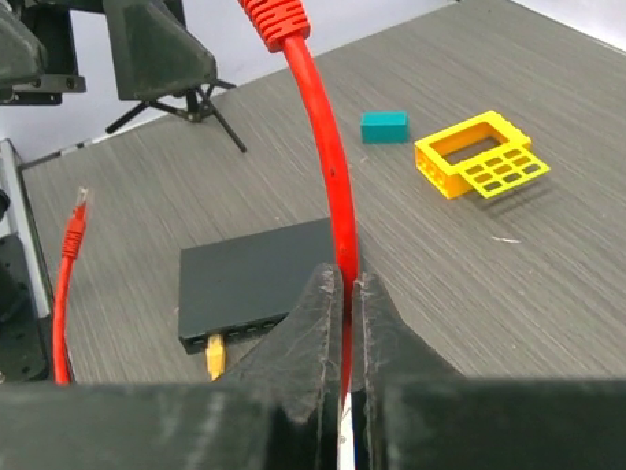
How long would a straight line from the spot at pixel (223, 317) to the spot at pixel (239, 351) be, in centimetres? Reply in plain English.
In the real scene, the spot at pixel (223, 317) and the spot at pixel (239, 351) are separated by 3.0 cm, point to point.

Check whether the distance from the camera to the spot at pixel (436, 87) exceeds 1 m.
no

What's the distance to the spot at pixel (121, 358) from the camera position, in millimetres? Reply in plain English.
The z-distance from the camera to the spot at pixel (121, 358) is 502 mm.

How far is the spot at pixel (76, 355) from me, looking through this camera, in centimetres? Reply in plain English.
Along the camera's viewing axis, the spot at pixel (76, 355) is 51.3 cm out.

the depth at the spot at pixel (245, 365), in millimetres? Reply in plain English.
From where the picture was taken, the spot at pixel (245, 365) is about 90 mm away.

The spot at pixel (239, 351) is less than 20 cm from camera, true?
no

